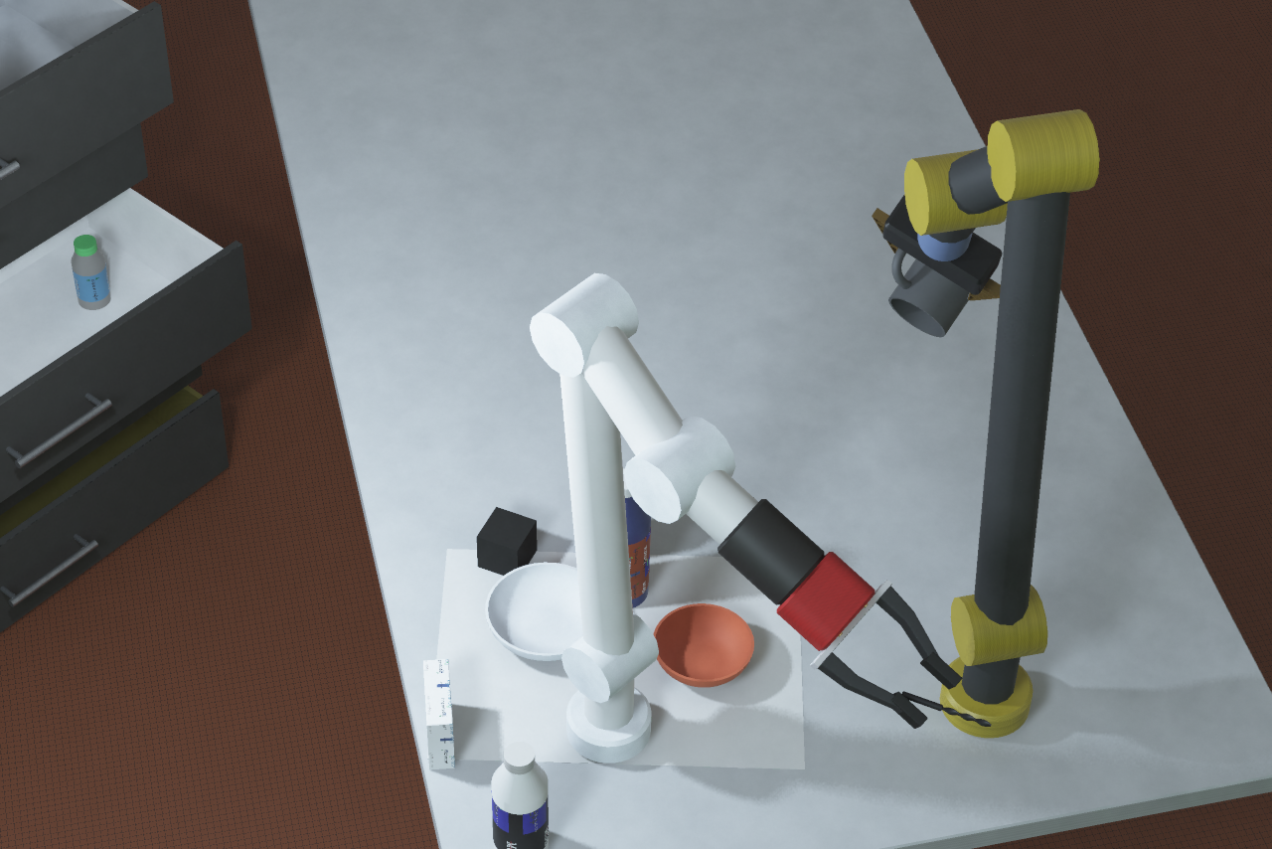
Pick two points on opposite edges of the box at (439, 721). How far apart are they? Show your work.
True size ~ 10.9 cm
Endpoints: (436, 660), (442, 767)
Size in pixels = sqrt((442 - 436)**2 + (767 - 660)**2) = 107 px
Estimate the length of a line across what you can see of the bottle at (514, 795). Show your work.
True size ~ 5.4 cm
Endpoints: (492, 795), (548, 795)
Size in pixels = 548 - 492 = 56 px
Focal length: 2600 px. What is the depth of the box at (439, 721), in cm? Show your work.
Distance from the camera = focal length * true size / size in pixels = 2600 * 10.9 / 107 = 264.9 cm
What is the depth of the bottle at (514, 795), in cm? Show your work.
Distance from the camera = focal length * true size / size in pixels = 2600 * 5.4 / 56 = 250.7 cm
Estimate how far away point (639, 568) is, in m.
2.78
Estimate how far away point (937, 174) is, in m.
2.40
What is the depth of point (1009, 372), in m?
2.43
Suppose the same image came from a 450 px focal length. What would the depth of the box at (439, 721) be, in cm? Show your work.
Distance from the camera = focal length * true size / size in pixels = 450 * 10.9 / 107 = 45.8 cm
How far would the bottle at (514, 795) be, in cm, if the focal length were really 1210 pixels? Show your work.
Distance from the camera = focal length * true size / size in pixels = 1210 * 5.4 / 56 = 116.7 cm
